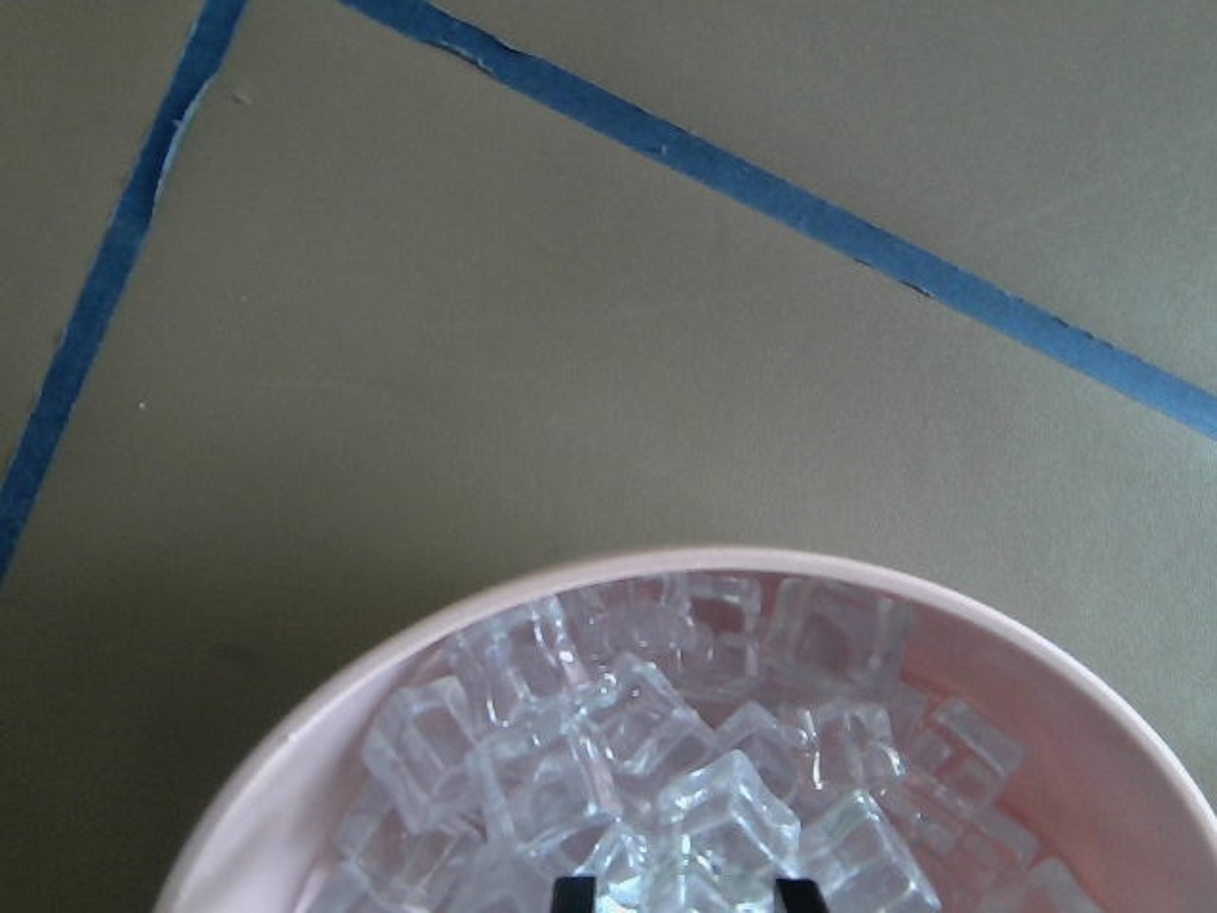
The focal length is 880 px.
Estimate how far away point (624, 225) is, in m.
0.231
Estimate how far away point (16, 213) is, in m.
0.226
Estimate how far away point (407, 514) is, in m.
0.238
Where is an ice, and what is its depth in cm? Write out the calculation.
Pixel: (421, 737)
Edge pixels: (405, 689), (438, 823)
Size in pixels = √((438 - 405)² + (823 - 689)²) = 138 px
True size ≈ 3.1 cm
Depth = focal length · true size / size in pixels = 880 · 3.1 / 138 = 19.8 cm
